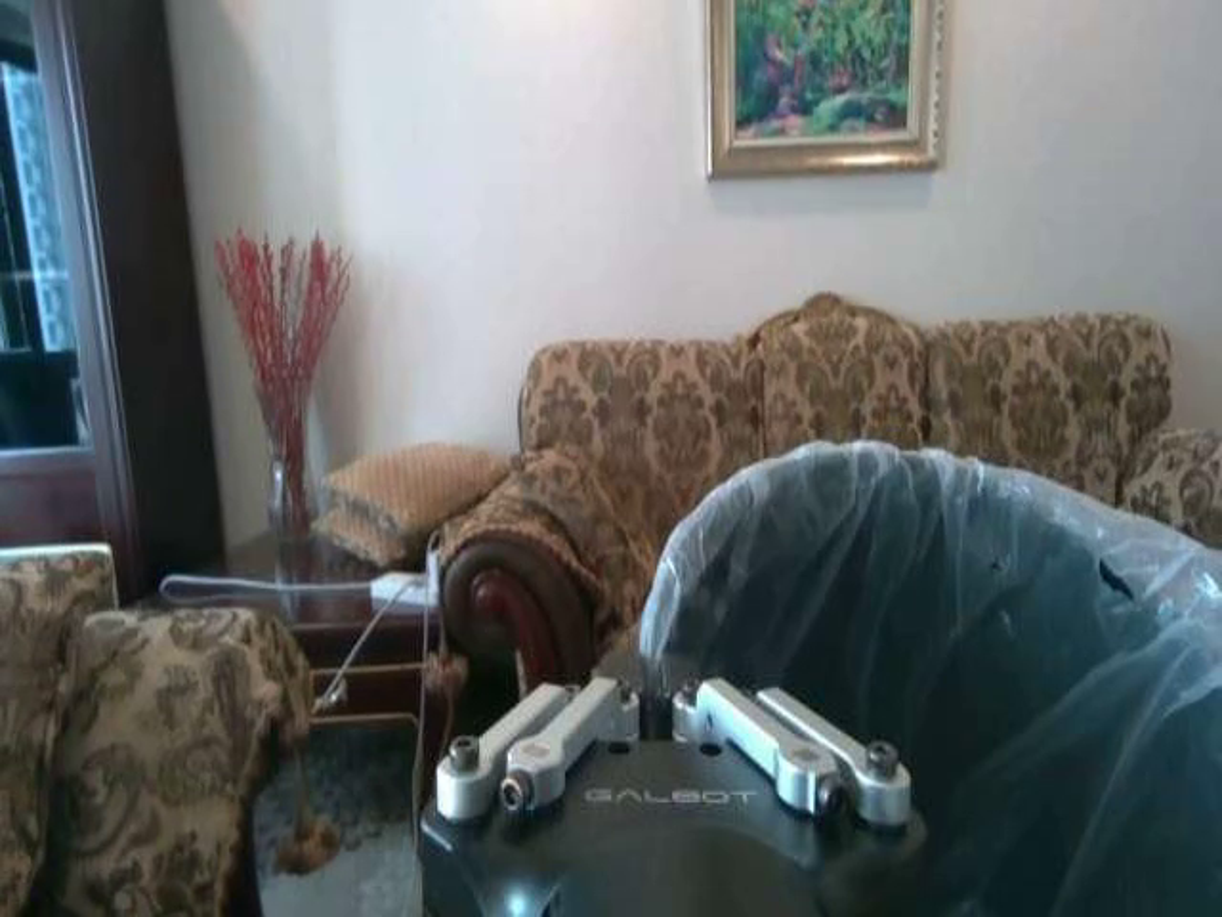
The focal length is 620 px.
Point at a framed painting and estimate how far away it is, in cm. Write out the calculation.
Location: (821, 85)
Opposite edges: (709, 88), (940, 88)
Size in pixels = 940 - 709 = 231 px
Physical size ≈ 79.1 cm
Depth = focal length × physical size / size in pixels = 620 × 79.1 / 231 = 212.3 cm
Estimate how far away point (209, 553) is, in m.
2.182
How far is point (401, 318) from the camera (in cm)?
219.8
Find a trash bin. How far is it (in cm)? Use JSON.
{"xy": [982, 619], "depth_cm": 27.5}
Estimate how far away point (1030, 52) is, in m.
2.119
